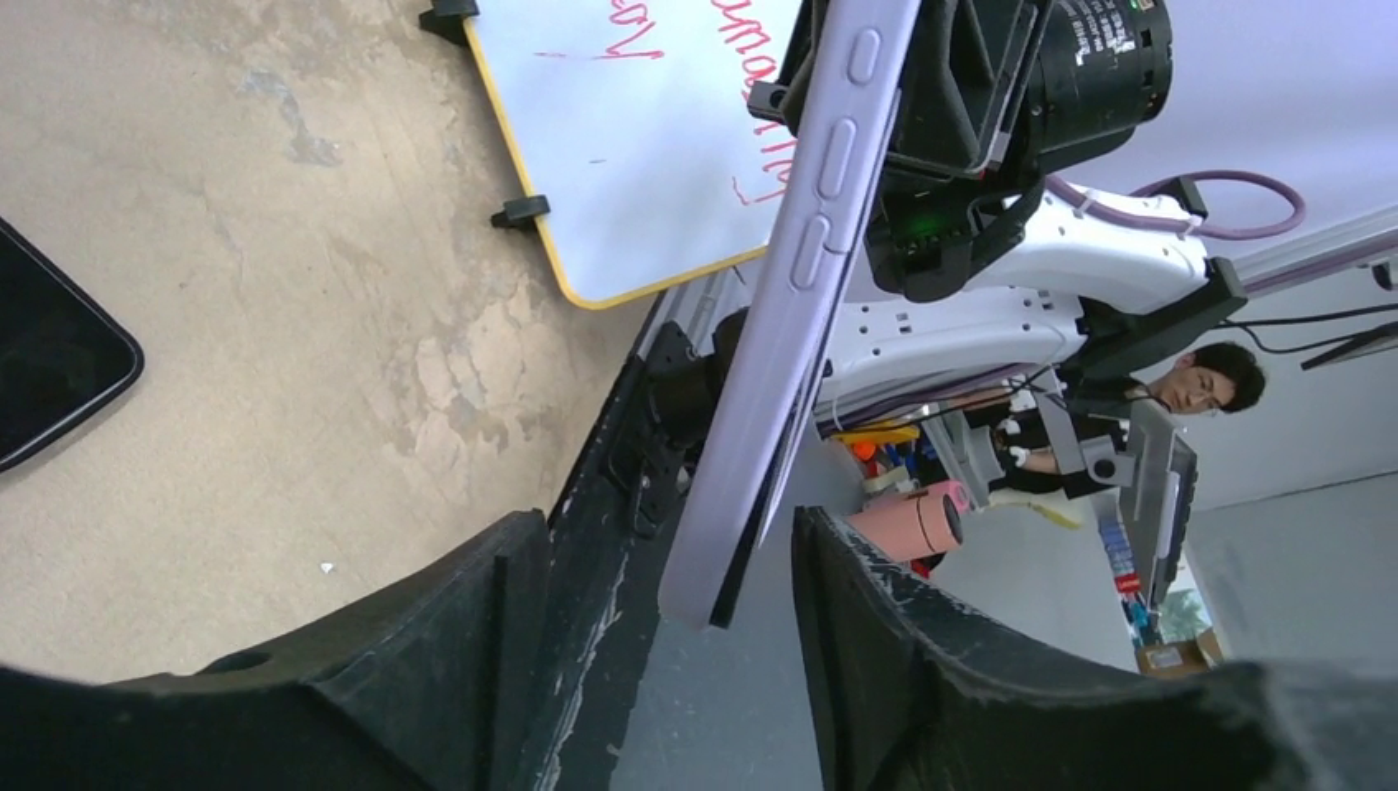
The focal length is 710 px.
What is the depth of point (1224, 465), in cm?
285.9
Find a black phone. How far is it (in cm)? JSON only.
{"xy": [70, 355], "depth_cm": 25.6}
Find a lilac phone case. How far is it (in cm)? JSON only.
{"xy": [861, 48], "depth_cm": 10.7}
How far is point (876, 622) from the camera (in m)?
0.085
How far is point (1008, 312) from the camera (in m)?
0.503
